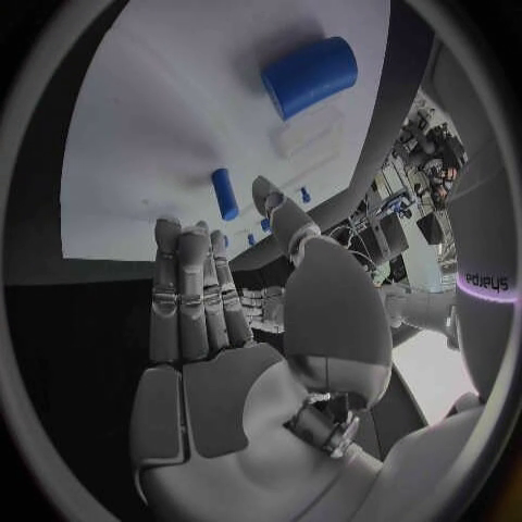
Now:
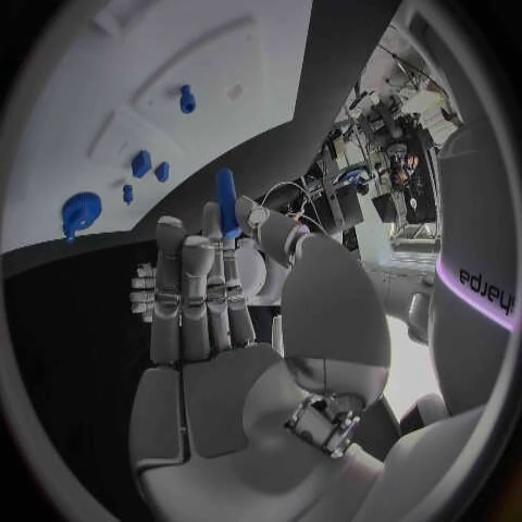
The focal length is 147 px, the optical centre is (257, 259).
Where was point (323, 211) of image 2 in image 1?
[370, 244]
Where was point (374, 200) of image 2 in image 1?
[418, 223]
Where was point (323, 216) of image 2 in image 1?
[371, 249]
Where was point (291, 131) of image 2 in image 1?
[346, 190]
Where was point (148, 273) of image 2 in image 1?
[247, 295]
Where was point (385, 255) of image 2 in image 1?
[434, 278]
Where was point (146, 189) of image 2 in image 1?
[253, 235]
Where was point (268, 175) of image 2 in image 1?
[326, 220]
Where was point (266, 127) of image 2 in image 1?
[332, 193]
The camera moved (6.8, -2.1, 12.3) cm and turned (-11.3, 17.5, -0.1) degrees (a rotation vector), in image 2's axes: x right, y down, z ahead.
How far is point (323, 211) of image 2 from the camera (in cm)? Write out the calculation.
Same point in image 1: (370, 244)
Lens distortion: too large to triangulate
Estimated depth ≈ 110.8 cm
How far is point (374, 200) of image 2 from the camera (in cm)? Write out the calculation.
Same point in image 1: (418, 223)
Lens distortion: too large to triangulate
Estimated depth ≈ 245.9 cm
